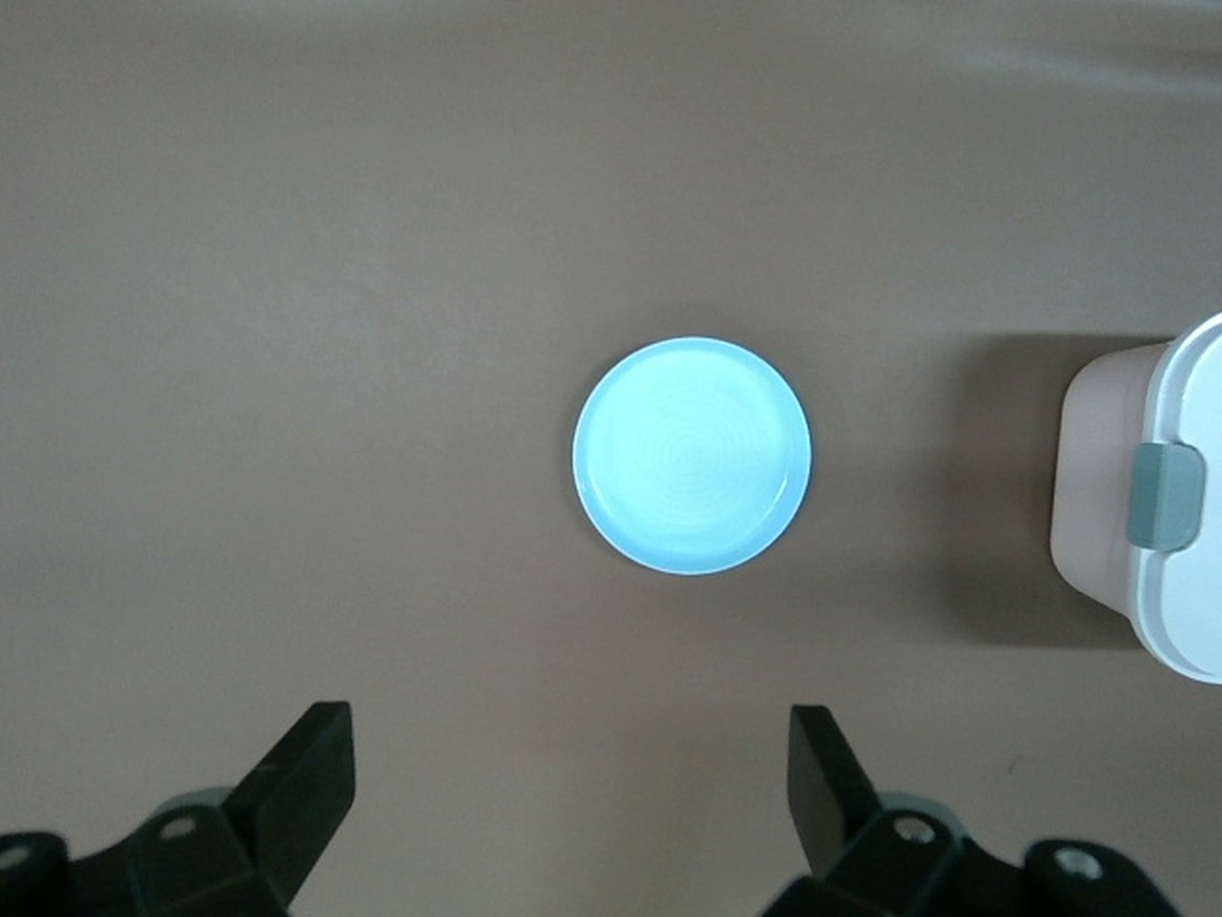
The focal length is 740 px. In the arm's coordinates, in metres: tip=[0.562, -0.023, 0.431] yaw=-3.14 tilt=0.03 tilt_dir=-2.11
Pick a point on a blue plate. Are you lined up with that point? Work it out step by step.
Blue plate: at (690, 457)
Going straight down, the gripper lands at: (597, 510)
Gap right in the image ≈ 0.075 m
Gap up in the image ≈ 0.041 m
Image right, in the arm's axes = (cos(yaw), sin(yaw)) = (cos(-3.14), sin(-3.14)) = (-1.000, -0.002)
Image up, in the arm's axes = (-sin(yaw), cos(yaw)) = (0.002, -1.000)
Move = gap right · image right + gap up · image up = 0.075 · (-1.000, -0.002) + 0.041 · (0.002, -1.000) = (-0.075, -0.041) m
New position = tip + move = (0.562, -0.023) + (-0.075, -0.041) = (0.487, -0.064) m
Distance to move = √((-0.075)² + (-0.041)²) = 0.085 m
Lined up (within 0.02 m)? 0.085 ≥ 0.02, so no
